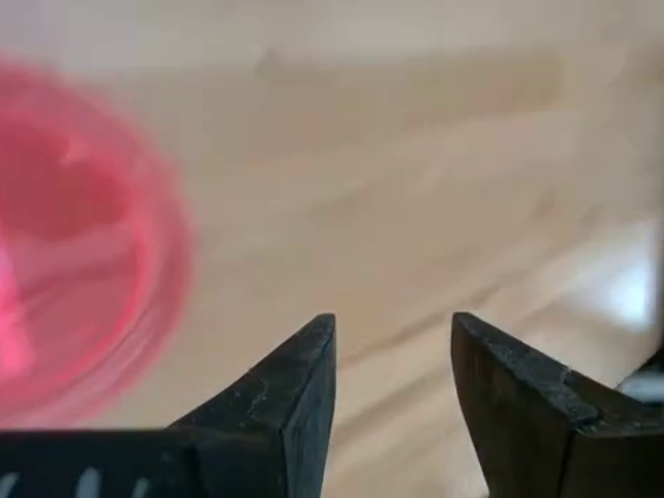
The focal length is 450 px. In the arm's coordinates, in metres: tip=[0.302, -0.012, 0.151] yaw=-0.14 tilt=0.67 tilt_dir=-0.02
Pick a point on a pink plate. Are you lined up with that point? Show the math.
Pink plate: pixel (32, 241)
Going straight down, the gripper lands at: (198, 229)
Gap right in the image: about -0.067 m
Gap up in the image: about 0.004 m
Image right, in the arm's axes = (cos(yaw), sin(yaw)) = (cos(-0.14), sin(-0.14)) = (0.990, -0.140)
Image up, in the arm's axes = (-sin(yaw), cos(yaw)) = (0.140, 0.990)
Move = gap right * image right + gap up * image up = -0.067 * (0.990, -0.140) + 0.004 * (0.140, 0.990) = (-0.066, 0.013) m
New position = tip + move = (0.302, -0.012) + (-0.066, 0.013) = (0.236, 0.001) m
Length of the move = sqrt((-0.066)^2 + 0.013^2) = 0.067 m
Lined up (within 0.02 m)? 0.067 >= 0.02, so no
